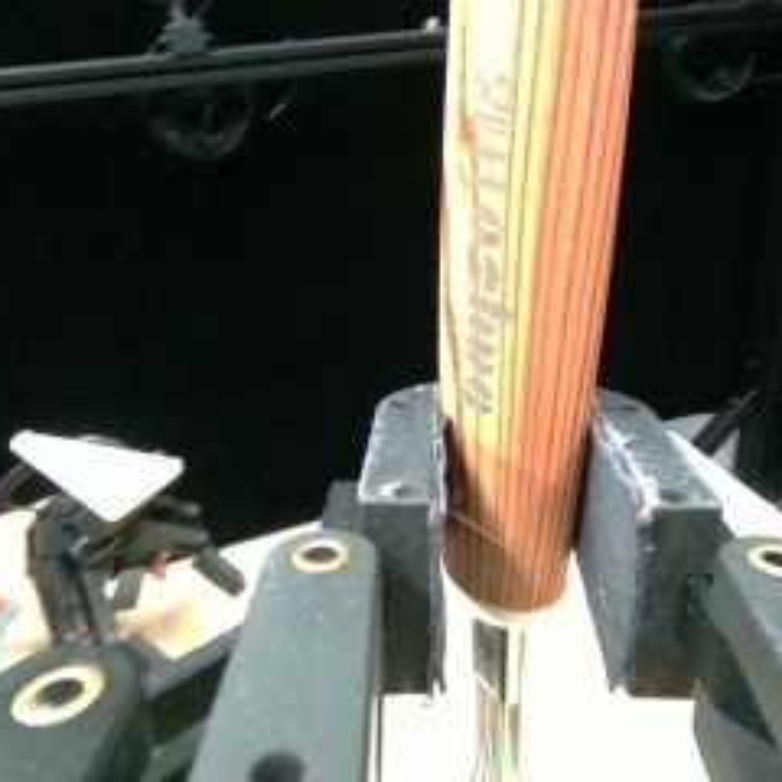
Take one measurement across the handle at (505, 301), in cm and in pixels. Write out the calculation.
Physical size ≈ 2.0 cm
Endpoints: (440, 297), (603, 308)
Size in pixels = √((603 - 440)² + (308 - 297)²) = 163 px
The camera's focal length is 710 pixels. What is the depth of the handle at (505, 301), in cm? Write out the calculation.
Distance = focal length · physical size / size in pixels = 710 · 2.0 / 163 = 8.7 cm
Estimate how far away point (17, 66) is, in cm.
86.5
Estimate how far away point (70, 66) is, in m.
0.85
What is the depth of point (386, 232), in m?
1.12
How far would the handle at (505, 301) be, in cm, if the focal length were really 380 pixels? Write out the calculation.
Distance = focal length · physical size / size in pixels = 380 · 2.0 / 163 = 4.7 cm
